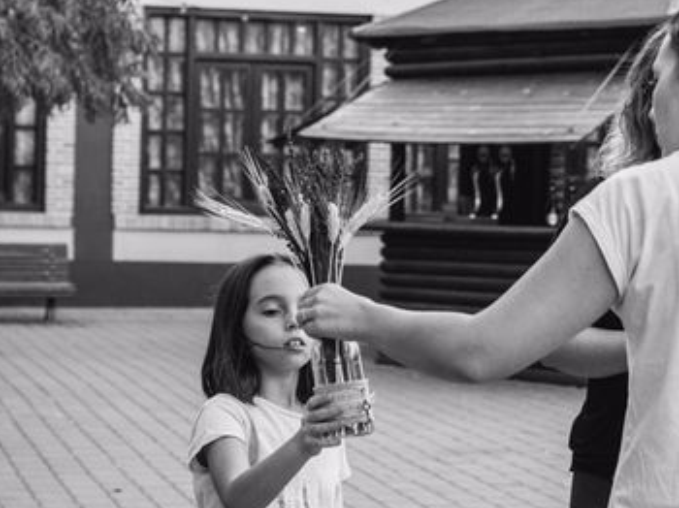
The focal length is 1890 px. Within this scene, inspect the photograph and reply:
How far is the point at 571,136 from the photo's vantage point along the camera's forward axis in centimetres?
1409

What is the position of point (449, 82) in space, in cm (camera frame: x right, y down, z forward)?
(94, -148, 1628)

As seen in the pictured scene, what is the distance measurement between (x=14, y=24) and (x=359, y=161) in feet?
35.1

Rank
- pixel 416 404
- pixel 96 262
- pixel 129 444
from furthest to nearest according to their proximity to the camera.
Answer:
pixel 96 262
pixel 416 404
pixel 129 444

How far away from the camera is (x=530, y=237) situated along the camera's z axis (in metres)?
15.1

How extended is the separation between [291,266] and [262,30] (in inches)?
745

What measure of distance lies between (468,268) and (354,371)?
12.4m

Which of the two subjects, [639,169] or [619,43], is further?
[619,43]

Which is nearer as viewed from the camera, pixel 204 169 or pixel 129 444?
pixel 129 444

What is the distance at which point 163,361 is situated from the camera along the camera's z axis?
16.7 m

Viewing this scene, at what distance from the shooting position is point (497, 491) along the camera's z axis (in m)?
10.1

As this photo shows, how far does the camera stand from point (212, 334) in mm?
3940

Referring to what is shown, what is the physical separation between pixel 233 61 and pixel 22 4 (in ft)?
28.6

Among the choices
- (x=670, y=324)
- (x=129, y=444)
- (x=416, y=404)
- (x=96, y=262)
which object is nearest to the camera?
(x=670, y=324)

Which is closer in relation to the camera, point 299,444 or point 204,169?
point 299,444

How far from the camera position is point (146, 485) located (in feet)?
33.0

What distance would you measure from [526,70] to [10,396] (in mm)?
5106

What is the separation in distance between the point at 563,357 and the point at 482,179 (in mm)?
13008

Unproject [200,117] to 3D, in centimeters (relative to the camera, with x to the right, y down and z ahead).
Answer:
(-165, -163, 2252)

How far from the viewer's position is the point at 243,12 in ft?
73.5

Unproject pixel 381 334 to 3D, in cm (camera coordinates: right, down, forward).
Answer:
(6, 12, 283)

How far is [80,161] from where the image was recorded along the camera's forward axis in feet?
71.8

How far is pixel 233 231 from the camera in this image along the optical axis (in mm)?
22516
